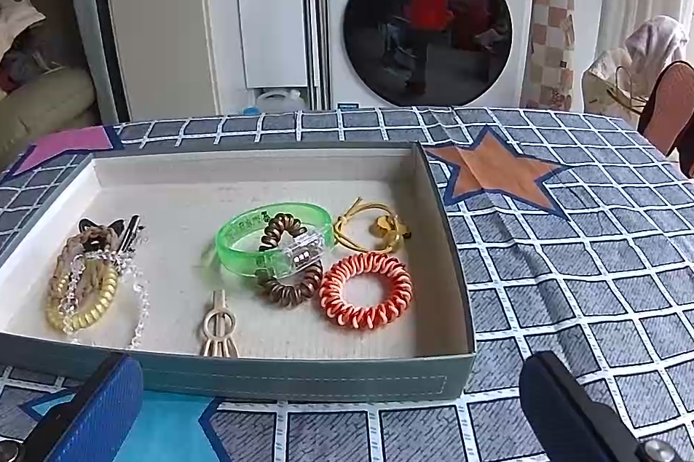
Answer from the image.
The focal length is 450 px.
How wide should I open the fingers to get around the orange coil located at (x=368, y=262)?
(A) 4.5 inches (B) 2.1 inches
(B)
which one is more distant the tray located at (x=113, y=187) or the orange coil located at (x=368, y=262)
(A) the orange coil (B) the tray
(B)
